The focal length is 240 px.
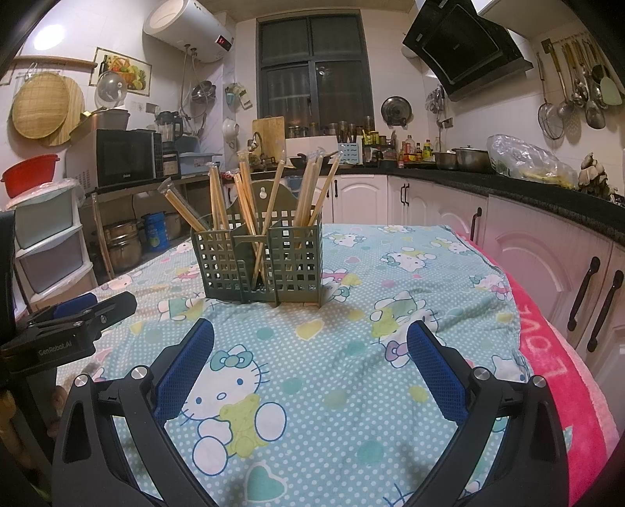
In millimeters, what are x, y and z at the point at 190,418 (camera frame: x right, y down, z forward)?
(-100, 135, 147)

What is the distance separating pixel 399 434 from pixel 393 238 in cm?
49.2

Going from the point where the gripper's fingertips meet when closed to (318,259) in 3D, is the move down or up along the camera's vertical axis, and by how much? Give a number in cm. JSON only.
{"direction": "up", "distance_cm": 3.2}

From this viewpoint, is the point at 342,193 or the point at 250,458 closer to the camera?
the point at 250,458

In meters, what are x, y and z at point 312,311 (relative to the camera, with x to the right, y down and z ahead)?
(0.002, 0.070, 0.298)

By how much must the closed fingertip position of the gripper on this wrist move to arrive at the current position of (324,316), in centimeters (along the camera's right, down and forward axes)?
(1.5, 3.6, 15.6)

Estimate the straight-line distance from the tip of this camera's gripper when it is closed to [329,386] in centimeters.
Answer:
9.4

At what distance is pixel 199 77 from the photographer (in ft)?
5.189

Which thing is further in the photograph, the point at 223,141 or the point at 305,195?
the point at 223,141

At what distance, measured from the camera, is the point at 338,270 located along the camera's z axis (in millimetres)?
410

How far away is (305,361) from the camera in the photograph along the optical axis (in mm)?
216

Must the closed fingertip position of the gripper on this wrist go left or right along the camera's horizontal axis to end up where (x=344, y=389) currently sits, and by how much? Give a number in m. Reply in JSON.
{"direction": "right", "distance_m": 0.027}

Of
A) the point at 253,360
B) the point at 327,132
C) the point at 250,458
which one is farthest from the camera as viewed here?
the point at 327,132

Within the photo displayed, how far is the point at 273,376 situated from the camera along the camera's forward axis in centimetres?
19.9

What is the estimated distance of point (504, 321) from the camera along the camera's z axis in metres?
0.217

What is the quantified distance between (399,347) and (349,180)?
1.576 meters

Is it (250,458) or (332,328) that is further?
(332,328)

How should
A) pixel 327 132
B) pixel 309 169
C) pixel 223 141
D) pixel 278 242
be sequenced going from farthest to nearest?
pixel 327 132 > pixel 223 141 > pixel 278 242 > pixel 309 169

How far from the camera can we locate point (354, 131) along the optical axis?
201.4cm

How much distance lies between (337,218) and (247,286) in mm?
1496

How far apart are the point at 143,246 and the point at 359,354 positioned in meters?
1.253

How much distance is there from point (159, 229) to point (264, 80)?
1.995 m

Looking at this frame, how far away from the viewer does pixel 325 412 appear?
159 mm

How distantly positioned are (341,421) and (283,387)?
0.201ft

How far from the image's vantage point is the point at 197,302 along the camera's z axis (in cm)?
31.5

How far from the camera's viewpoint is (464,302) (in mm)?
267

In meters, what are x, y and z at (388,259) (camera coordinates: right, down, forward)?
(0.149, 0.005, 0.444)
